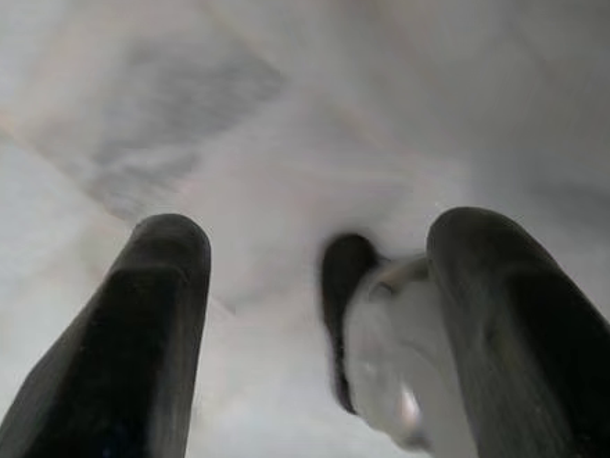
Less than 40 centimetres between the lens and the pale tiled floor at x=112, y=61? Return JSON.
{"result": false}
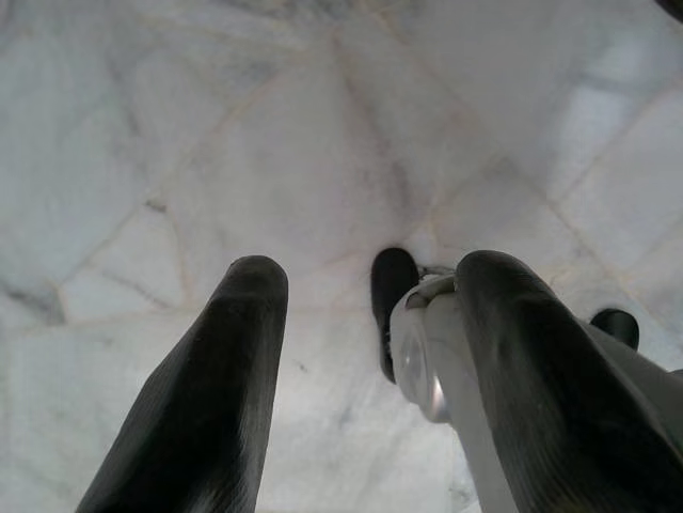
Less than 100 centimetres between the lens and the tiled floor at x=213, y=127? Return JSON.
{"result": true}
